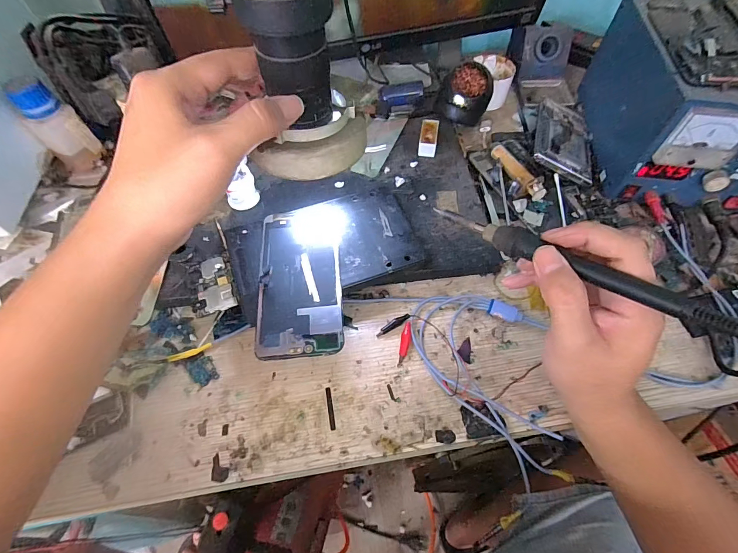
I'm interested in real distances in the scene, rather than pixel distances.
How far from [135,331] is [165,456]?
12.3 cm

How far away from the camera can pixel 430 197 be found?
0.42 metres

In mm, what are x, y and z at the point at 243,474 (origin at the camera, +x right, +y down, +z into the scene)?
(-99, 156, 292)

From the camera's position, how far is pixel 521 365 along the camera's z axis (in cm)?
33.3

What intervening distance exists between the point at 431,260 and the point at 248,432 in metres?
0.23

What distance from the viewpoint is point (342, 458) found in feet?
0.98

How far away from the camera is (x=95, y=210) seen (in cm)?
21.6

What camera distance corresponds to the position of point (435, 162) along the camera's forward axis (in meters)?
0.45

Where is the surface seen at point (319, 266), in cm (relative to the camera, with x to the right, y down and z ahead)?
(-4.6, -1.0, 34.7)

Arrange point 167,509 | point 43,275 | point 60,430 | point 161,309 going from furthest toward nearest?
point 167,509, point 161,309, point 60,430, point 43,275

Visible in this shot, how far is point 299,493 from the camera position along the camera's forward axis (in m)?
0.70

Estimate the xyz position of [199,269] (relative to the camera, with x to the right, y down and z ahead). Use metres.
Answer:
(-0.166, -0.007, 0.366)

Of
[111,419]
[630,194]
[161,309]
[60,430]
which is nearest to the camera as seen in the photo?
[60,430]

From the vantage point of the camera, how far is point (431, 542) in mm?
859

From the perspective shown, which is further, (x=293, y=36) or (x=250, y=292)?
(x=250, y=292)

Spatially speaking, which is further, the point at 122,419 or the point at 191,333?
the point at 191,333

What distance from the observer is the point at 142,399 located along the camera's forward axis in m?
0.33

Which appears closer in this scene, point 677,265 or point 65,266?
point 65,266

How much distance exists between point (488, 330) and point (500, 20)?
0.46m

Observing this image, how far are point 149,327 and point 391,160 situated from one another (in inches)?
12.55

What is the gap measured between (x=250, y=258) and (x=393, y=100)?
299 millimetres

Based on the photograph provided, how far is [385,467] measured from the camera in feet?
3.08

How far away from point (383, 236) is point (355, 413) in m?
0.17
